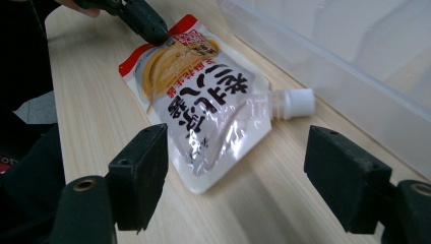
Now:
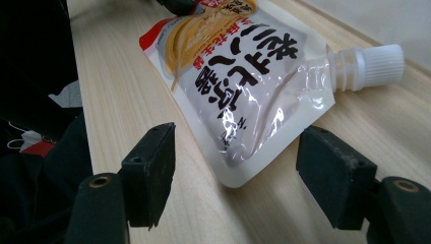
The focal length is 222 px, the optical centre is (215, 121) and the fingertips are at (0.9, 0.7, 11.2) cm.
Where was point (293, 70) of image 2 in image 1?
[243, 102]
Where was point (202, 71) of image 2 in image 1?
[174, 99]
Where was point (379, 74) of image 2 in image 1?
[299, 109]
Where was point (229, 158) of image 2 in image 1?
[194, 169]
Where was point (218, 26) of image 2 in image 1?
[187, 63]
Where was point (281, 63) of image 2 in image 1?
[234, 96]
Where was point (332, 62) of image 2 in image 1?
[270, 98]
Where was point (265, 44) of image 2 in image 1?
[223, 81]
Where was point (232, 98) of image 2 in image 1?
[197, 122]
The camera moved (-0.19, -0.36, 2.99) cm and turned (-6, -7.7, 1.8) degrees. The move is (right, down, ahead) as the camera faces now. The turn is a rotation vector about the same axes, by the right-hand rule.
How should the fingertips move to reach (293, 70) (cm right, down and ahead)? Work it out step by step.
Same point in image 1: (243, 102)
Lens distortion: small
With the camera's turn undone = (243, 102) rotated by (6, 7.7, -1.8) degrees = (274, 76)
Disparity in x = 274 - 293 = -19 px
Pixels from centre = 274 - 215 = 59 px
Depth = (focal length * move right - pixels from centre * move ahead) / disparity = (222 * (-0.19) - 59 * 2.99) / (-19) = (-42.18 - 176.41) / (-19) = -218.59 / (-19) = 11.5 cm
Right of the camera = (x - centre x) * depth / focal length = (293 - 215) * 11.5 / 222 = 4.0 cm
Down from the camera = (y - centre y) * depth / focal length = (70 - 121) * 11.5 / 222 = -2.6 cm
Offset = (right, down, depth) - fingertips = (4.0, -2.6, 11.5) - (0.9, 0.7, 11.2) = (3.1, -3.3, 0.3) cm
Between the fingers? no
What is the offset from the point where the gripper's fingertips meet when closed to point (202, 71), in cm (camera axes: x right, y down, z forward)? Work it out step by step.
Same point in image 1: (174, 99)
Lens distortion: small
With the camera's turn undone = (174, 99) rotated by (6, 7.7, -1.8) degrees = (203, 77)
Disparity in y = 77 - 71 = 6 px, too small to triangulate
Depth by eye: about 13.0 cm
Right of the camera = (x - centre x) * depth / focal length = (202 - 215) * 13.0 / 222 = -0.8 cm
Down from the camera = (y - centre y) * depth / focal length = (71 - 121) * 13.0 / 222 = -2.9 cm
Offset = (right, down, depth) - fingertips = (-0.8, -2.9, 13.0) - (0.9, 0.7, 11.2) = (-1.7, -3.6, 1.8) cm
Between the fingers? no
